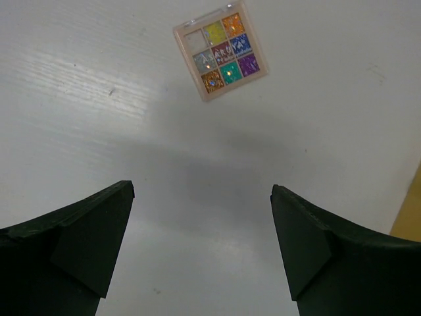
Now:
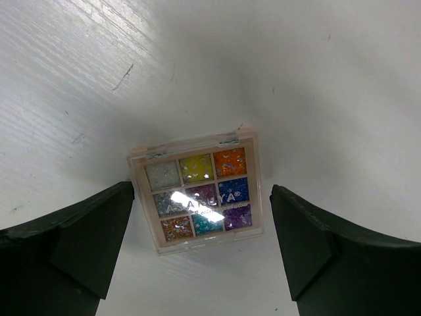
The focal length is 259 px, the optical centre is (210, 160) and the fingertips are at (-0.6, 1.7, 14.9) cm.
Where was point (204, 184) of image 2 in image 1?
[221, 43]
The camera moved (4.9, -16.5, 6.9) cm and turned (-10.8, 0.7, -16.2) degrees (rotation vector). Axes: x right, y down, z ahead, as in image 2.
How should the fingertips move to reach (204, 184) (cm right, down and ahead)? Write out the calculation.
Same point in image 1: (221, 43)
Lens distortion: small
With the camera's turn undone = (221, 43) rotated by (10.8, -0.7, 16.2) degrees = (262, -13)
Shift in y = -13 − 184 = -197 px
Pixels from centre = -13 − 160 = -173 px
Depth = (focal length × move down − pixels from centre × move ahead) / shift = (259 × (-16.5) − (-173) × 6.9) / (-197) = (-4273.5 − (-1193.7)) / (-197) = -3079.8 / (-197) = 15.6 cm
Right of the camera = (x − centre x) × depth / focal length = (204 − 210) × 15.6 / 259 = -0.4 cm
Down from the camera = (y − centre y) × depth / focal length = (184 − 160) × 15.6 / 259 = 1.4 cm
From the fingertips = (right, down, depth) − fingertips = (-0.4, 1.4, 15.6) − (-0.6, 1.7, 14.9) = (0.2, -0.3, 0.7) cm
Would closing now pinch that exact spot? maybe
